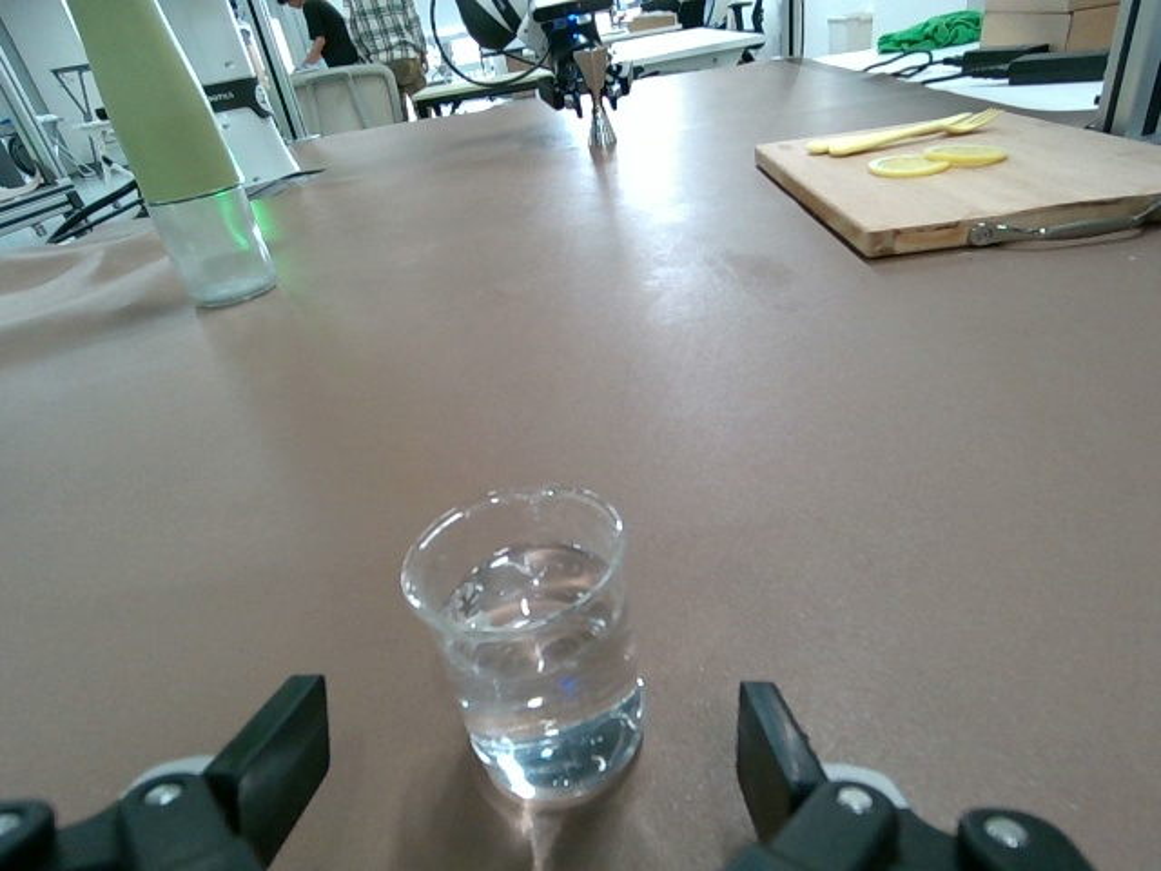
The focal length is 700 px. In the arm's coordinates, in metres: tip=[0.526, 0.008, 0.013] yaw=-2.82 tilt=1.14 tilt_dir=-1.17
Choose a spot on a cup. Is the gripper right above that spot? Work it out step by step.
Cup: at (514, 579)
Going straight down, the gripper lands at: (554, 744)
Error right in the picture: about -0.005 m
Error up in the picture: about 0.027 m
Picture right, in the arm's axes = (cos(yaw), sin(yaw)) = (cos(-2.82), sin(-2.82)) = (-0.949, -0.316)
Picture up, in the arm's axes = (-sin(yaw), cos(yaw)) = (0.316, -0.949)
Move = error right * picture right + error up * picture up = -0.005 * (-0.949, -0.316) + 0.027 * (0.316, -0.949) = (0.013, -0.024) m
Target = tip + move = (0.526, 0.008) + (0.013, -0.024) = (0.539, -0.016) m
Length of the move = sqrt(0.013^2 + (-0.024)^2) = 0.027 m
Lined up (within 0.02 m)? 0.027 >= 0.02, so no
